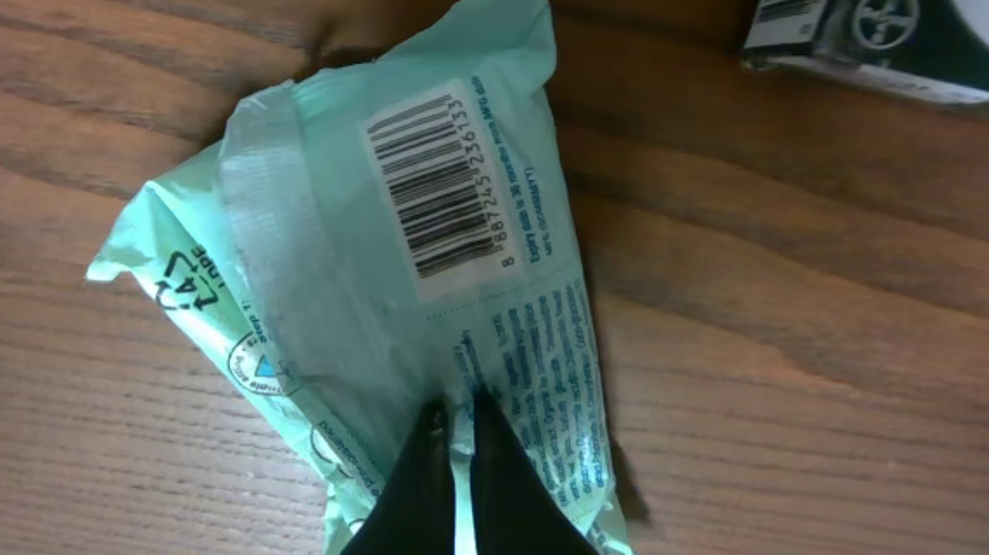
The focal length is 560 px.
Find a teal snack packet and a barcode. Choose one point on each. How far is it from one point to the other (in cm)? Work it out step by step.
Teal snack packet: at (351, 251), depth ≈ 8.6 cm
Barcode: at (424, 133), depth ≈ 8.3 cm
Difference in the image plane ≈ 2.1 cm
Depth difference = 8.6 - 8.3 = 0.3 cm
Total distance = √(difference in the image plane² + depth difference²) = √(2.1² + 0.3²) = 2.1 cm
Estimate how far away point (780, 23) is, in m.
0.079
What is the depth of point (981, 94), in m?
0.072
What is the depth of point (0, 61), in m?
0.100
